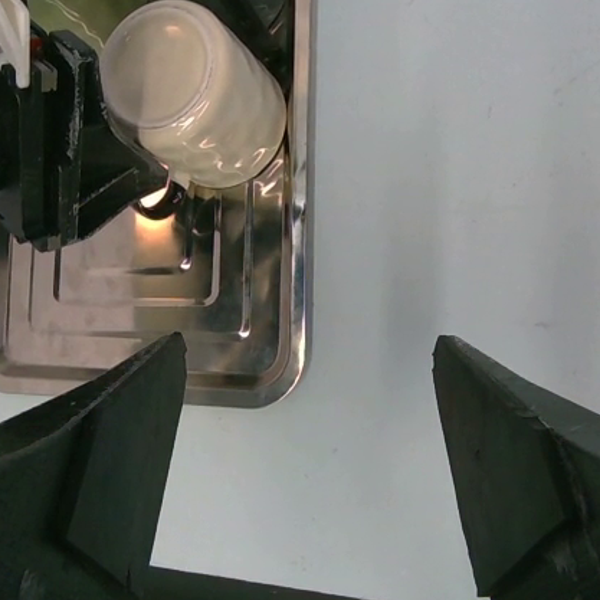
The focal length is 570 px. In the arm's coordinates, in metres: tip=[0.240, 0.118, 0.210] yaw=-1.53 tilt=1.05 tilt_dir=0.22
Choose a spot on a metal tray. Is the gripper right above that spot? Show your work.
Metal tray: pixel (217, 272)
Spot straight below the gripper: (413, 353)
Gap right in the image ≈ -0.125 m
Gap up in the image ≈ 0.053 m
Image right, in the arm's axes = (cos(yaw), sin(yaw)) = (cos(-1.53), sin(-1.53)) = (0.041, -0.999)
Image up, in the arm's axes = (-sin(yaw), cos(yaw)) = (0.999, 0.041)
Move = gap right × image right + gap up × image up = -0.125 × (0.041, -0.999) + 0.053 × (0.999, 0.041) = (0.048, 0.127) m
Target = tip + move = (0.240, 0.118) + (0.048, 0.127) = (0.288, 0.245) m
Distance to move = √(0.048² + 0.127²) = 0.136 m
Lined up (within 0.02 m)? 0.136 ≥ 0.02, so no
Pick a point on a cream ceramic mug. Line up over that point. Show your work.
Cream ceramic mug: pixel (186, 91)
Spot straight below the gripper: (413, 353)
Gap right in the image ≈ -0.097 m
Gap up in the image ≈ 0.132 m
Image right, in the arm's axes = (cos(yaw), sin(yaw)) = (cos(-1.53), sin(-1.53)) = (0.041, -0.999)
Image up, in the arm's axes = (-sin(yaw), cos(yaw)) = (0.999, 0.041)
Move = gap right × image right + gap up × image up = -0.097 × (0.041, -0.999) + 0.132 × (0.999, 0.041) = (0.128, 0.102) m
Target = tip + move = (0.240, 0.118) + (0.128, 0.102) = (0.368, 0.220) m
Distance to move = √(0.128² + 0.102²) = 0.164 m
Lined up to begin with (within 0.02 m)? 0.164 ≥ 0.02, so no
